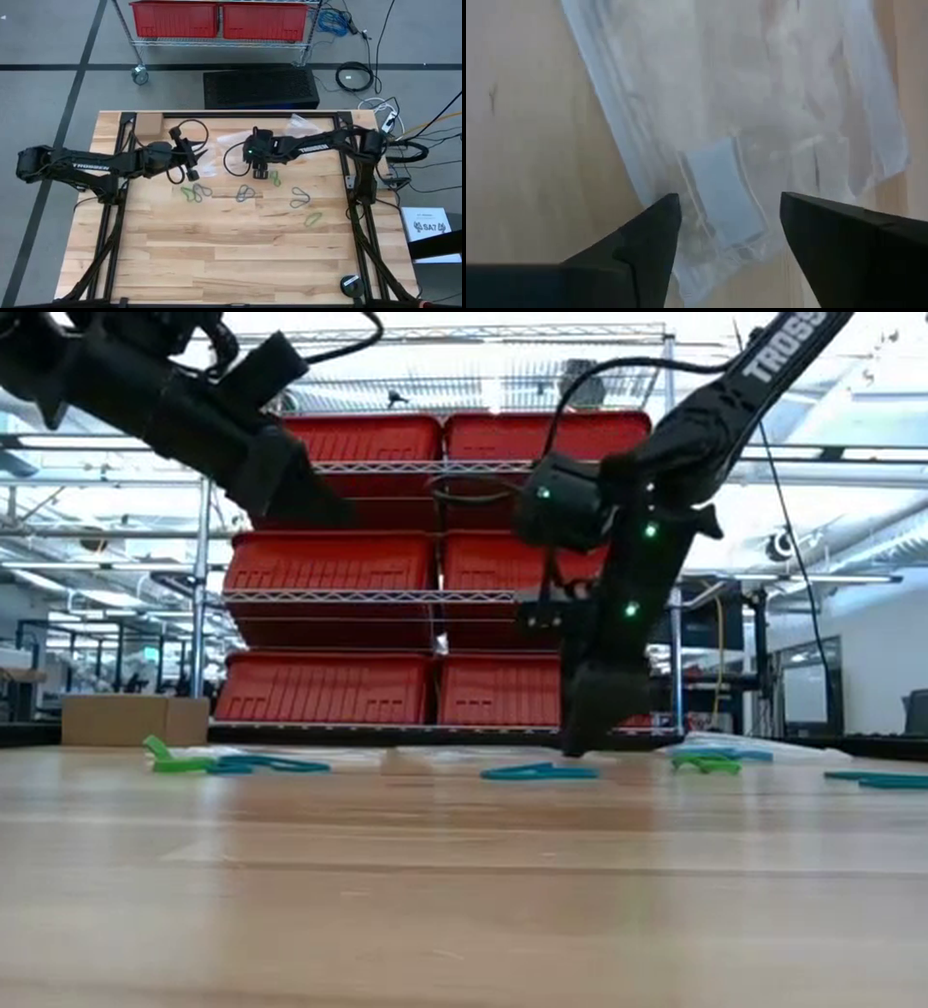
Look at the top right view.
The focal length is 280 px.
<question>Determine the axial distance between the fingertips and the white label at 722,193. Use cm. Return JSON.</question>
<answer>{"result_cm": 1.1}</answer>
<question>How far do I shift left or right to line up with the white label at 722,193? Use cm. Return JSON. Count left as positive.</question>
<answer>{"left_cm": 0.2}</answer>
